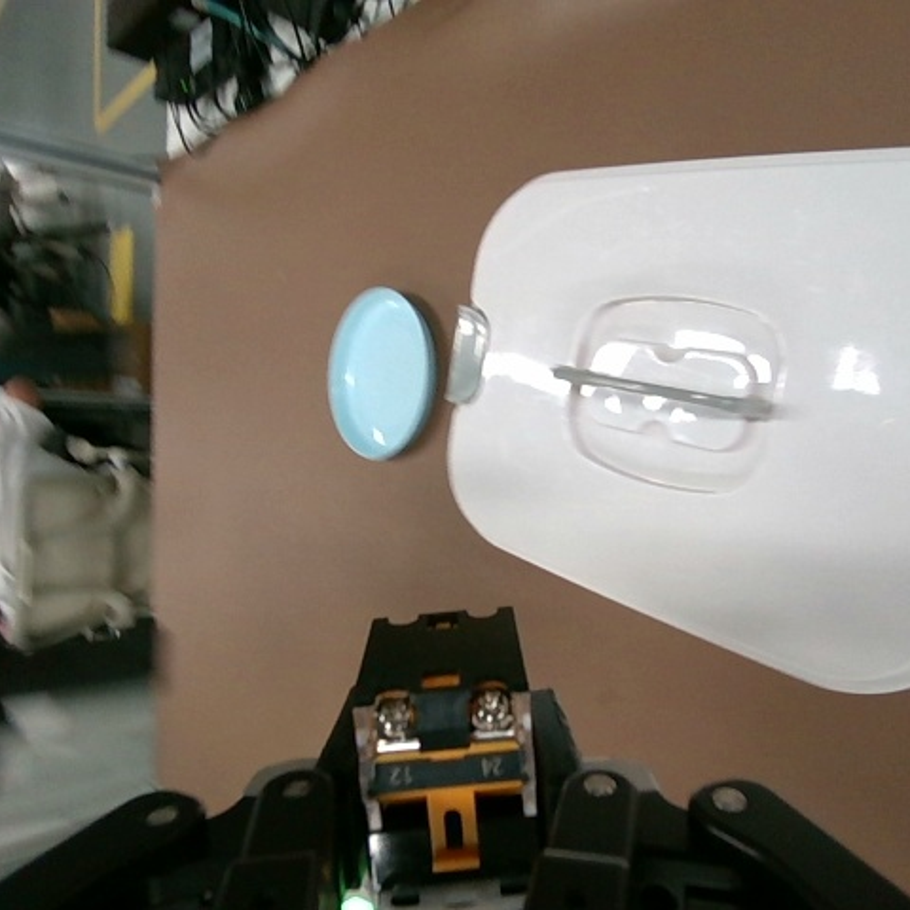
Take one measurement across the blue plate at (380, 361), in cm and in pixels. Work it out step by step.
True size ≈ 18.1 cm
Opposite edges: (382, 289), (382, 459)
Size in pixels = 459 − 289 = 170 px
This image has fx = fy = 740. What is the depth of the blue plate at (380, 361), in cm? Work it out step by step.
Depth = focal length × true size / size in pixels = 740 × 18.1 / 170 = 78.8 cm
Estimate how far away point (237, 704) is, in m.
1.050
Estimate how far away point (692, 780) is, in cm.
52.8
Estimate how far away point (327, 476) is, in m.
0.885
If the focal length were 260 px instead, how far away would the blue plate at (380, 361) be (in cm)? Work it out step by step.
Depth = focal length × true size / size in pixels = 260 × 18.1 / 170 = 27.7 cm
